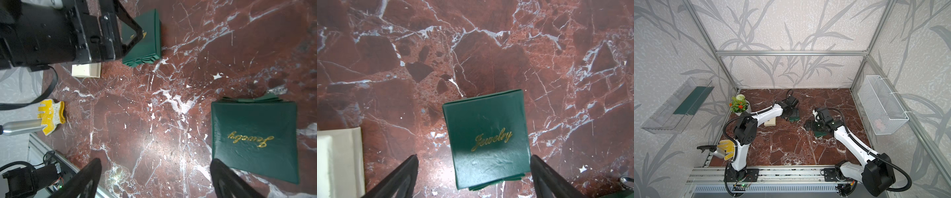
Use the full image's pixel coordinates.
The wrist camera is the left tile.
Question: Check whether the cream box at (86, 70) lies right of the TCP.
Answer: nope

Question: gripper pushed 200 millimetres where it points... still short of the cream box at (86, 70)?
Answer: yep

